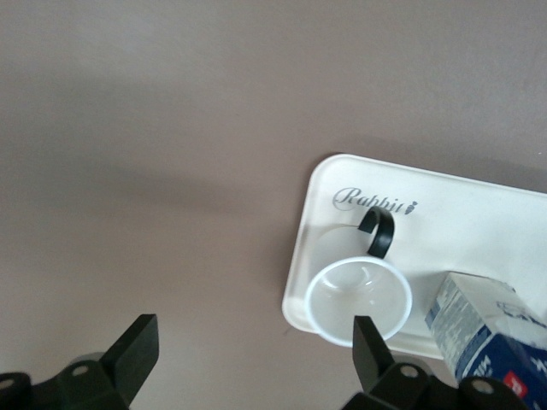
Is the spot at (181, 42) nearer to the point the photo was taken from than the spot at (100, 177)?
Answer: yep
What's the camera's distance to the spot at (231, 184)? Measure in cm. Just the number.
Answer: 36
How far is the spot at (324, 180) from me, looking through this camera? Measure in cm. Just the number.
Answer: 35
